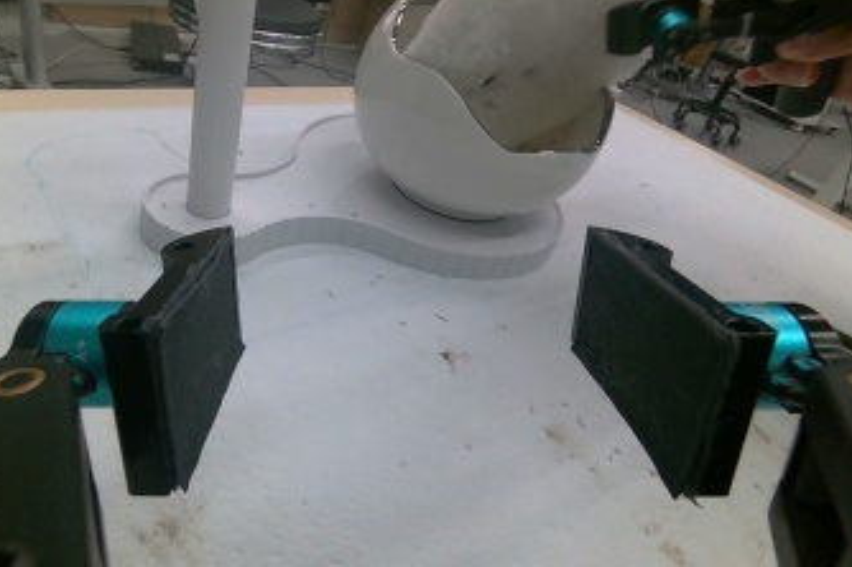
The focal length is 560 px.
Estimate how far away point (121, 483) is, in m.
0.160
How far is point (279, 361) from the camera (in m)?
0.213
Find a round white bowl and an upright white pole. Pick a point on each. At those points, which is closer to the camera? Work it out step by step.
Round white bowl: at (457, 146), depth ≈ 25.6 cm
Upright white pole: at (225, 80), depth ≈ 22.0 cm
Depths: 22.0 < 25.6
Closer: upright white pole
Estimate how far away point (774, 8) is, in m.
0.259
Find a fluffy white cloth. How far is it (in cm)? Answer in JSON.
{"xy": [521, 42], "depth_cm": 25.1}
